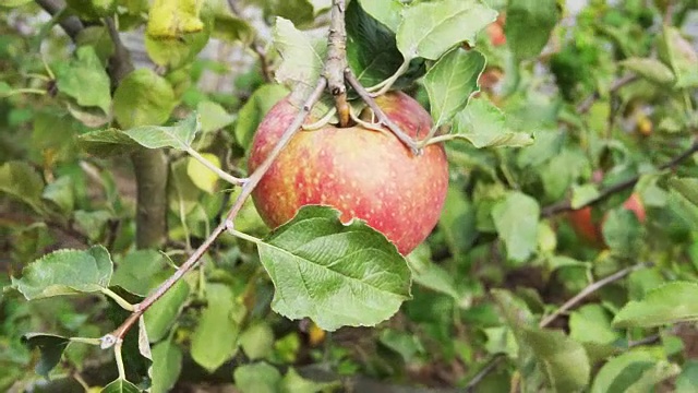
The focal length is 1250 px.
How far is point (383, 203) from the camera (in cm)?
47.6
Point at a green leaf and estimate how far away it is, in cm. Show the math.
Position in the image: (334, 271)
Edge pixels: (257, 245), (409, 296)
Apparent size = sqrt((409 - 257)^2 + (296 - 245)^2) = 160 px
True size: about 5.8 cm
Depth = focal length * true size / apparent size = 1250 * 5.8 / 160 = 45.3 cm
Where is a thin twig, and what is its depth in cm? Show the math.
Position in the image: (592, 290)
Edge pixels: (539, 324), (650, 262)
Apparent size = sqrt((650 - 539)^2 + (324 - 262)^2) = 127 px
True size: about 8.0 cm
Depth = focal length * true size / apparent size = 1250 * 8.0 / 127 = 78.7 cm
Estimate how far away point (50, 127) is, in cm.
74.1
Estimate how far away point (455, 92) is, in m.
0.485
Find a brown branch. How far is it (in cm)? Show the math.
Position in the image: (224, 224)
Edge pixels: (110, 346), (326, 82)
Apparent size = sqrt((326 - 110)^2 + (346 - 82)^2) = 341 px
True size: about 12.0 cm
Depth = focal length * true size / apparent size = 1250 * 12.0 / 341 = 44.0 cm
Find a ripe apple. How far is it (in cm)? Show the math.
Position in the image: (354, 171)
Edge pixels: (250, 158), (446, 185)
Apparent size = sqrt((446 - 250)^2 + (185 - 158)^2) = 198 px
True size: about 7.6 cm
Depth = focal length * true size / apparent size = 1250 * 7.6 / 198 = 48.0 cm
